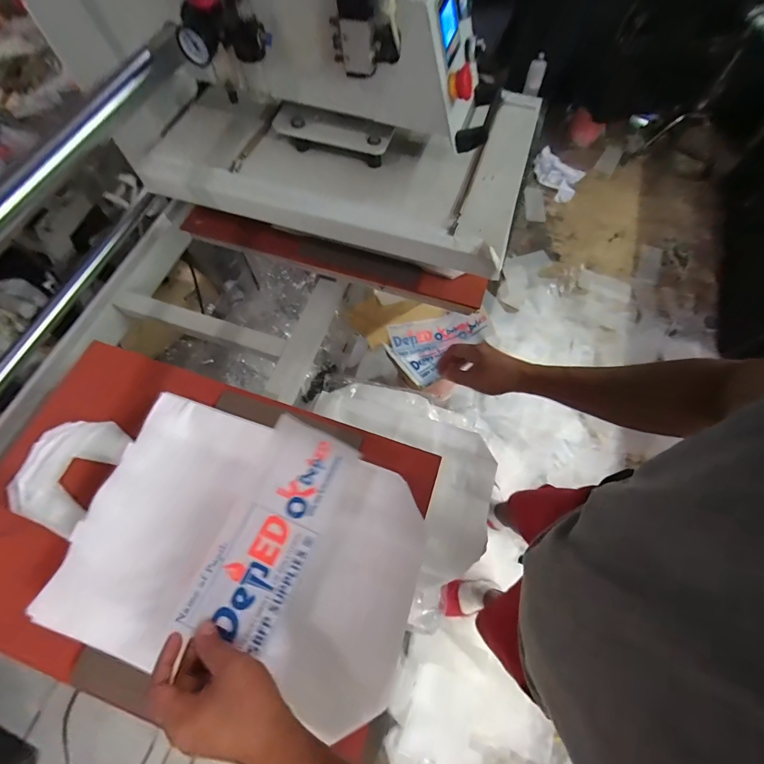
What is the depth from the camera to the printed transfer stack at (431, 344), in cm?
105.5
